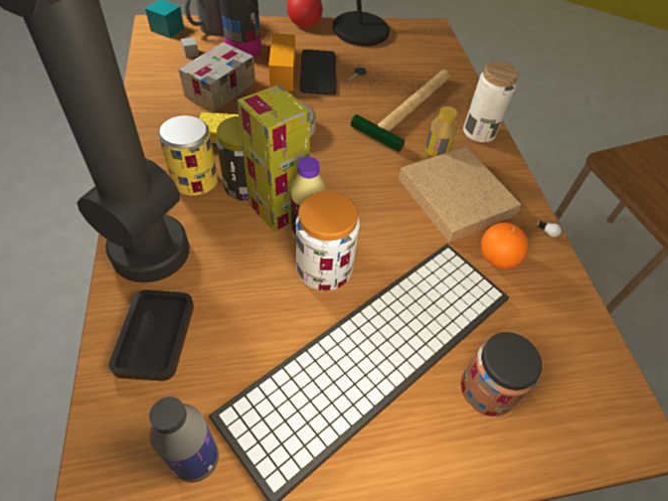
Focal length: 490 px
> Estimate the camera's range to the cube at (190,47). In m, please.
1.045
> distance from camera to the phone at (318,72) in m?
1.048
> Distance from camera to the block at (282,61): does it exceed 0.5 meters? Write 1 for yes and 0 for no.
1
